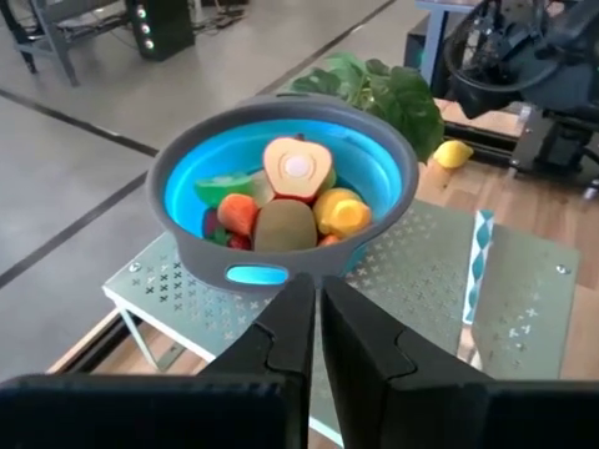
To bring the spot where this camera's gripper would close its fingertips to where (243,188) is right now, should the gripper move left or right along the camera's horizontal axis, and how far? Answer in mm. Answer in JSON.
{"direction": "left", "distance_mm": 48}

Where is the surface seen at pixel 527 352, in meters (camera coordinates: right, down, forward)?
(0.149, 0.084, 0.272)

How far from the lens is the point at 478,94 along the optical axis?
43.8 cm

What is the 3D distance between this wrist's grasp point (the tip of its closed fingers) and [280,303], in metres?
0.026

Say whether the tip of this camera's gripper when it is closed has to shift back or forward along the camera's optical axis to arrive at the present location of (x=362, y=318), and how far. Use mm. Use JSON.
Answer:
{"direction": "back", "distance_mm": 31}

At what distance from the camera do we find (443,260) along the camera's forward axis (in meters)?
0.331

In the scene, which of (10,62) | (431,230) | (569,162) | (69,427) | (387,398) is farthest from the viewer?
(10,62)

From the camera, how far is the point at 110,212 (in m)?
1.932

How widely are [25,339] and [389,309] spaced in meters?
1.587

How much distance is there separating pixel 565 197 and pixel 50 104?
325.3cm

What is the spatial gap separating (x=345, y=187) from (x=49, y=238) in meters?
1.895

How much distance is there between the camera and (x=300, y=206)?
31.0 centimetres

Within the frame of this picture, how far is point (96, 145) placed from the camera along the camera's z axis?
7.895 ft

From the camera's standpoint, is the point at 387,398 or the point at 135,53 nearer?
the point at 387,398

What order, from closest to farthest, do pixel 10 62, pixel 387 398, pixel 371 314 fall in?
pixel 387 398, pixel 371 314, pixel 10 62

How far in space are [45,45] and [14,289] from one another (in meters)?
2.518

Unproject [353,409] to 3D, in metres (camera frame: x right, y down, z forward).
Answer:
(0.010, 0.034, 0.075)

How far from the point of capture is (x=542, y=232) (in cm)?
56.2

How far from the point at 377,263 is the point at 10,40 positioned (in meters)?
4.927

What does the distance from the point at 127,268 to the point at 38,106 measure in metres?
3.199

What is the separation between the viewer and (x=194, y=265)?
228mm

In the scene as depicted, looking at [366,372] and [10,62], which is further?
[10,62]

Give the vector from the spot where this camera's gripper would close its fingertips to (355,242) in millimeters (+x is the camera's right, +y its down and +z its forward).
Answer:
(28, -9, 128)

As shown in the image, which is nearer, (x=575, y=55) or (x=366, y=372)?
(x=366, y=372)

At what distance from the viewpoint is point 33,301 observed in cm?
154.6

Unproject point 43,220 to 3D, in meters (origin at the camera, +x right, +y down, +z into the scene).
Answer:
(-1.263, -0.021, 1.912)

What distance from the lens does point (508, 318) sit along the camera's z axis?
290mm
